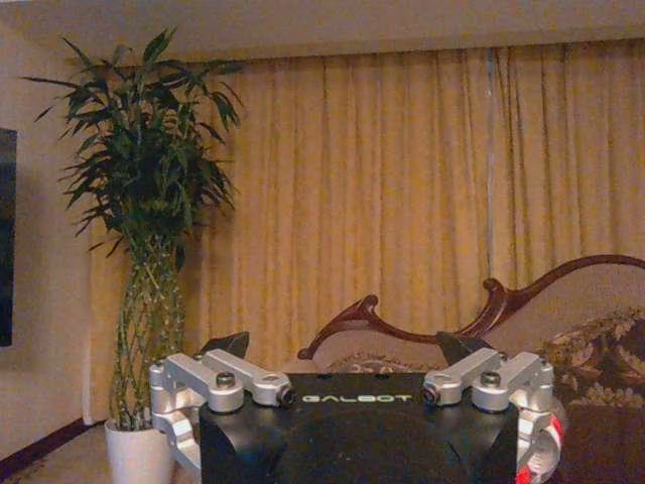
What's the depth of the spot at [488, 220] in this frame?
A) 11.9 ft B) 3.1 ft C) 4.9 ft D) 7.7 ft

D

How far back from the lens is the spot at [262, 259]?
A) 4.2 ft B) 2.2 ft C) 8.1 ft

C

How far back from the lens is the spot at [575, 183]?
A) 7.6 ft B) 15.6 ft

A

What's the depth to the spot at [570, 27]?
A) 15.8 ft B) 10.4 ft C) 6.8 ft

C

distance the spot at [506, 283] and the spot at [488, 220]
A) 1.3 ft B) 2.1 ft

A

